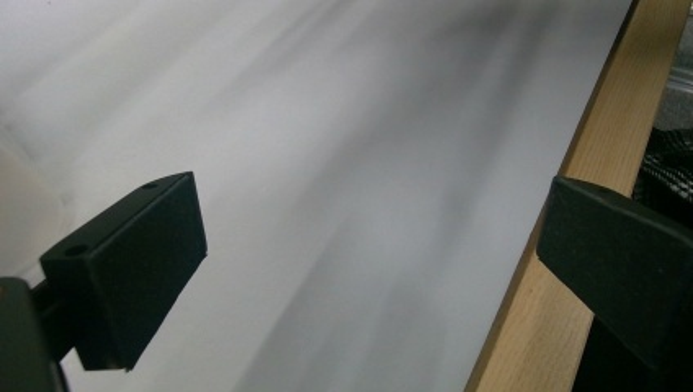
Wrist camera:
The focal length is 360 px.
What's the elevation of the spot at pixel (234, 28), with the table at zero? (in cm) about 0.0 centimeters
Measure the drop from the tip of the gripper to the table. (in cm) about 3.8 centimeters
